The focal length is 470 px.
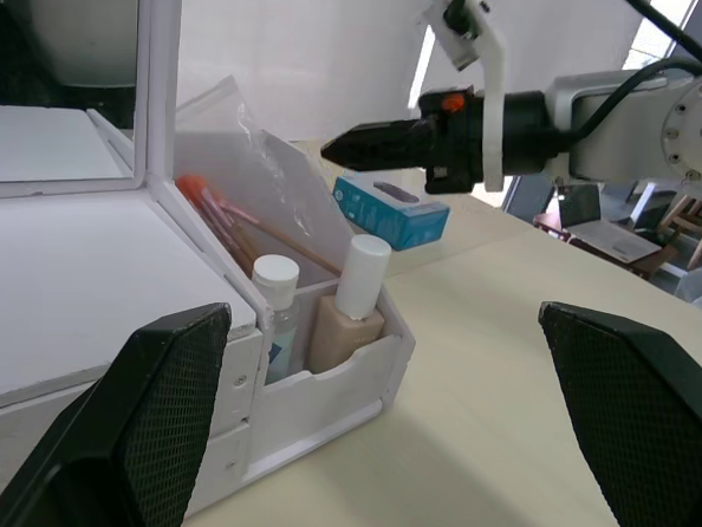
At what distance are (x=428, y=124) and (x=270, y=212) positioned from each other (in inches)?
4.97

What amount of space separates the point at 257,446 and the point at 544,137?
229mm

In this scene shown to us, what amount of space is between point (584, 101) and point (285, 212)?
20.1cm

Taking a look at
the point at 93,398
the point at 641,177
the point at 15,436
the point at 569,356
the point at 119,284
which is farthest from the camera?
the point at 641,177

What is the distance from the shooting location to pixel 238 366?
191 millimetres

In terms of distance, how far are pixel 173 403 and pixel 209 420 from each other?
1.8cm

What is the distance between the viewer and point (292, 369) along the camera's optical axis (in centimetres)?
26.8

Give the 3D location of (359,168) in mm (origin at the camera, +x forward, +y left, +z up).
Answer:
(307, -5, 63)

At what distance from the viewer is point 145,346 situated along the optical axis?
7.1cm

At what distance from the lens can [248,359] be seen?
19.3 centimetres

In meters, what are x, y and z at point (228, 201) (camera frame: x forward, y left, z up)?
(0.307, 0.082, 0.041)

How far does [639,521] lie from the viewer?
6.9cm

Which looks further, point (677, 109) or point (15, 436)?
point (677, 109)

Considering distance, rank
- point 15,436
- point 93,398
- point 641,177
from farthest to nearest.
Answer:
point 641,177 → point 15,436 → point 93,398

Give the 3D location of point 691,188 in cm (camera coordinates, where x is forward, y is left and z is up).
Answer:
(23.2, -17.0, 3.8)

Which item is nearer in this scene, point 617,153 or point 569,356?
point 569,356

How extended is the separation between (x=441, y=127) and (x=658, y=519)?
0.24 m

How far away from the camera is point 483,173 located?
0.902 ft

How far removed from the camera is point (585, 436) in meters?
0.08

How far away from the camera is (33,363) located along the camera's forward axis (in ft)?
0.48

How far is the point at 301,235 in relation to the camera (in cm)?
32.6

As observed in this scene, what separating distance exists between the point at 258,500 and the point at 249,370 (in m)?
0.10

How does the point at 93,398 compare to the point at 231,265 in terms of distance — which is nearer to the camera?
the point at 93,398
